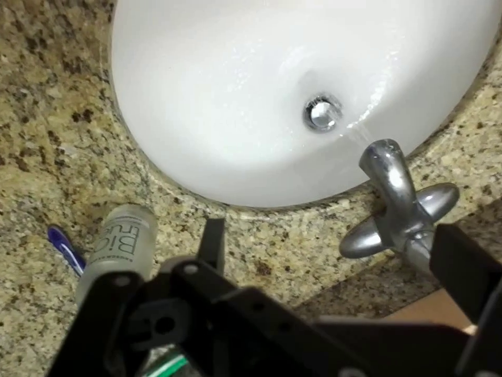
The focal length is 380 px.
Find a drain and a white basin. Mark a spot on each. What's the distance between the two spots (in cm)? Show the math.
Drain: at (322, 114), depth ≈ 44.6 cm
White basin: at (188, 104), depth ≈ 41.4 cm
Gap in the image plane ≈ 15.0 cm
Depth gap = 44.6 - 41.4 = 3.2 cm
Straight-line distance = √(gap in the image plane² + depth gap²) = √(15.0² + 3.2²) = 15.3 cm
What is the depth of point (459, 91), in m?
0.440
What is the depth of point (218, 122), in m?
0.430
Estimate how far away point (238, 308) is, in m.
0.089
